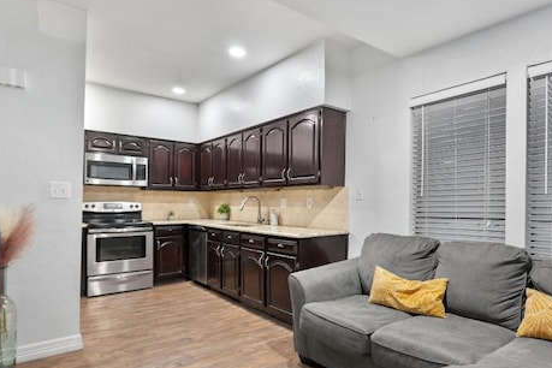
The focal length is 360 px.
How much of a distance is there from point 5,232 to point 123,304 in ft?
5.89

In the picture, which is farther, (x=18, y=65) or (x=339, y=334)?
(x=18, y=65)

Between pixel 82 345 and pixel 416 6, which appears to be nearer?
pixel 416 6

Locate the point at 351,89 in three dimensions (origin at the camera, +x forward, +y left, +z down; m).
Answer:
(3.67, -0.79, -0.96)

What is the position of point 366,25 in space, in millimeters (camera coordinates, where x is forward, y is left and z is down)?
(2640, -671, -1147)

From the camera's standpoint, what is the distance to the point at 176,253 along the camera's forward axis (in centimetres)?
520

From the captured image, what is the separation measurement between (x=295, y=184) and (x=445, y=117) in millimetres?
1605

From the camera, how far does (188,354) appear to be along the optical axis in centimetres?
272

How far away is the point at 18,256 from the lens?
2.73m

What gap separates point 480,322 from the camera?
1.93 metres

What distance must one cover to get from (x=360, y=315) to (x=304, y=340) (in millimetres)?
505

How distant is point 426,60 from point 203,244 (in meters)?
3.43

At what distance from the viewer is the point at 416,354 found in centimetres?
163

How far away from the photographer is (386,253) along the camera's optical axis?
2.62 m

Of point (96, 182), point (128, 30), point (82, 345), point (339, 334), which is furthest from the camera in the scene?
point (96, 182)

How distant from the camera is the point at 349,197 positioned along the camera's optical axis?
3.60 metres

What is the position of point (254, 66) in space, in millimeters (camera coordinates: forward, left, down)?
(4239, 221, -1322)

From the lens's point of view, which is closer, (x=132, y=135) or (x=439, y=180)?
(x=439, y=180)

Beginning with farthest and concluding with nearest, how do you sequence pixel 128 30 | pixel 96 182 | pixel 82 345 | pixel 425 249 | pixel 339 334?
pixel 96 182 → pixel 128 30 → pixel 82 345 → pixel 425 249 → pixel 339 334

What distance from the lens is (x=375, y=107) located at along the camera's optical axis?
3.41m

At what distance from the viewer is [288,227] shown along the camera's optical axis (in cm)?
419

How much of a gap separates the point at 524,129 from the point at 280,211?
9.49 feet

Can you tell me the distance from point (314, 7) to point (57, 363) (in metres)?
3.06
